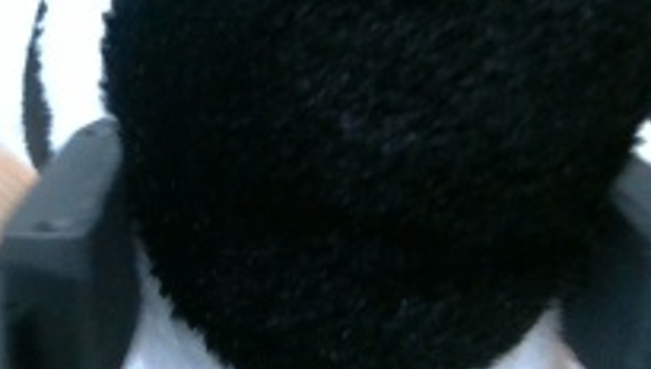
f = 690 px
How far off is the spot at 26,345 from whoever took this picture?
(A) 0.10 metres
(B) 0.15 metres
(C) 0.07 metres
C
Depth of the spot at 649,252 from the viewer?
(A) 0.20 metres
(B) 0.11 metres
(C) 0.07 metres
C
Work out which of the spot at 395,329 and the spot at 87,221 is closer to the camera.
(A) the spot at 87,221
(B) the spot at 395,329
A
